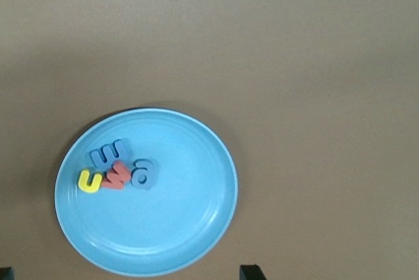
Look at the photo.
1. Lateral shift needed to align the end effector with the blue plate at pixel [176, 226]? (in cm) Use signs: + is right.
+4.0
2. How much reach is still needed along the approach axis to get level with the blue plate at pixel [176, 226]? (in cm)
27.4
